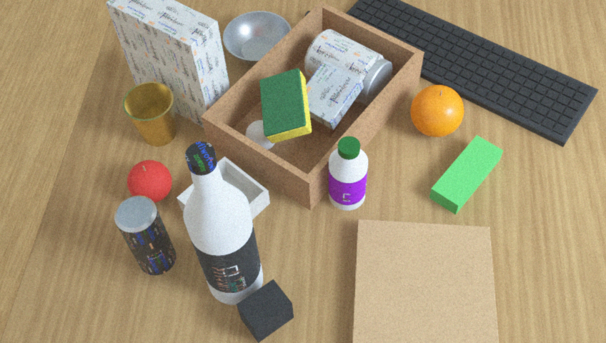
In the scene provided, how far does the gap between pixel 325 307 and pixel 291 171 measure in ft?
0.62

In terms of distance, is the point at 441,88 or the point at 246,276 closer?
the point at 246,276

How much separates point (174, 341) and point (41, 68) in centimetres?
158.6

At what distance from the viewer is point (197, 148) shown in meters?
0.66

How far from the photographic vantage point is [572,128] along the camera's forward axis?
101.1 cm

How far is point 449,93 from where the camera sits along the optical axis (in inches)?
38.69

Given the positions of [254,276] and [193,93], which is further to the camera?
[193,93]

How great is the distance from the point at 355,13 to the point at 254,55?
19.6 centimetres

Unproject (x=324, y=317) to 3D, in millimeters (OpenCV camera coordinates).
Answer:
(29, 194, 871)

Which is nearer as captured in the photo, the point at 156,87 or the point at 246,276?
the point at 246,276

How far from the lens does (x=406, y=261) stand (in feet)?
2.91

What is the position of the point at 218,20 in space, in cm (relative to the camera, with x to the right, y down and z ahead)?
(-15.3, -27.3, 118.7)

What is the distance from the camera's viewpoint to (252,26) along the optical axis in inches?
45.37

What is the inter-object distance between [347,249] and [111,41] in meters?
0.58

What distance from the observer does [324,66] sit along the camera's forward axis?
100.0cm

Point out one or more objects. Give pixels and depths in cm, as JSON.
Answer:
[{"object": "box", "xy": [331, 93], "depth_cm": 98.1}, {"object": "keyboard", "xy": [484, 70], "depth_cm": 107.8}]

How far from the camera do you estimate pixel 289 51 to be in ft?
3.51

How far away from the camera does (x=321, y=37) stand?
3.398 ft
